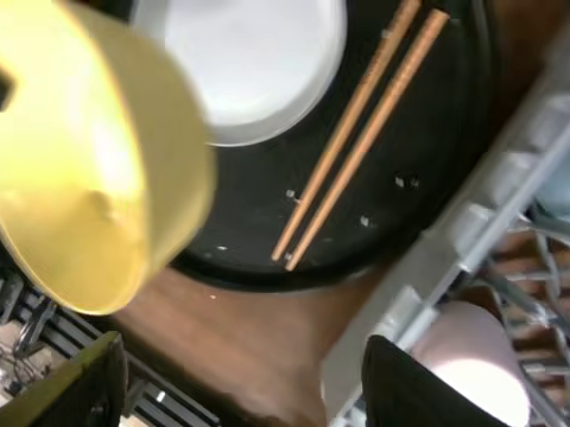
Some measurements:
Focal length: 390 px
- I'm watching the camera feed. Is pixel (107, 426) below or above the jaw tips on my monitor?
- In the picture, pixel (107, 426) is below the jaw tips.
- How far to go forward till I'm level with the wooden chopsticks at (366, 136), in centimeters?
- 24.9 cm from the fingertips.
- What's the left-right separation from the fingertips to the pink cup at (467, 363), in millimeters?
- Should be 136 mm right.
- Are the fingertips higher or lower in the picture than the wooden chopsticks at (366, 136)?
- The fingertips are lower in the picture.
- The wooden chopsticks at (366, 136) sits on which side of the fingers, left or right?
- Looks like right.
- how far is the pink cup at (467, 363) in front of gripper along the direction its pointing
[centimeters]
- 9.8 cm or so.
